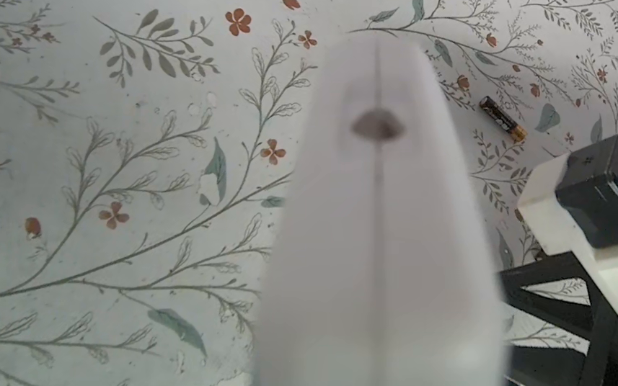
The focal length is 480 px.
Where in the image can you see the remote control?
[377,302]

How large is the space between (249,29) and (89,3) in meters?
0.086

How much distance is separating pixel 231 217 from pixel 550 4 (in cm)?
34.2

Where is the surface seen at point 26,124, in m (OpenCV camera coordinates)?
(-0.134, -0.034, 0.255)

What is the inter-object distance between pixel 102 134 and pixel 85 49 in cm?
4.4

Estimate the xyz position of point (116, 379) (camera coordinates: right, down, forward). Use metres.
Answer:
(-0.084, 0.076, 0.257)

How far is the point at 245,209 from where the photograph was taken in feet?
0.937

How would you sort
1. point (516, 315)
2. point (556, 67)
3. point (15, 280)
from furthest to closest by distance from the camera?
point (556, 67) → point (516, 315) → point (15, 280)

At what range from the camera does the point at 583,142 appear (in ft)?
1.288

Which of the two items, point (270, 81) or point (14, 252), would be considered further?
point (270, 81)

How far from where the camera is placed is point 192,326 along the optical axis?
0.270 m

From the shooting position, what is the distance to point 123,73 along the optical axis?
0.273 m

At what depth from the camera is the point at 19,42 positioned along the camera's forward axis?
257 millimetres

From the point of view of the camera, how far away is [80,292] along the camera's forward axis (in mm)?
256

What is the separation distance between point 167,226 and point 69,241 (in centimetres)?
4.3

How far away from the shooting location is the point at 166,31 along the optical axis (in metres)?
0.282

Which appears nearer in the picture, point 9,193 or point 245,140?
point 9,193

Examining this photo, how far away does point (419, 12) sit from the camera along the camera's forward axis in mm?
349
